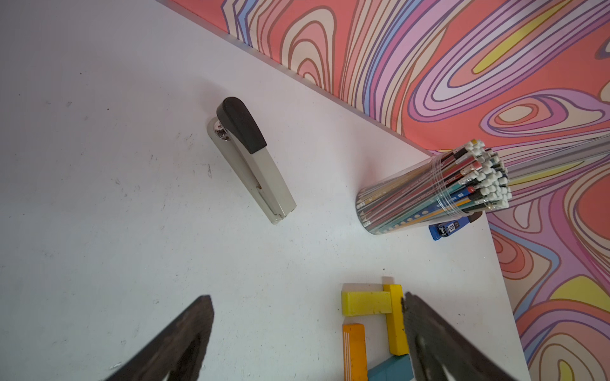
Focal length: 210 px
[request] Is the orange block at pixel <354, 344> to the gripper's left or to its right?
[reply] right
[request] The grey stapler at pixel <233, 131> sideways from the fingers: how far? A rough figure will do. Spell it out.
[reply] left: eighty millimetres
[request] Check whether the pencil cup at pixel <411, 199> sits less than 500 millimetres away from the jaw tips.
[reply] yes
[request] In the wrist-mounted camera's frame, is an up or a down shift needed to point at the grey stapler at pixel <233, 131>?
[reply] up
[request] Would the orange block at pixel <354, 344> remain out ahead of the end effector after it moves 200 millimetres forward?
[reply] no
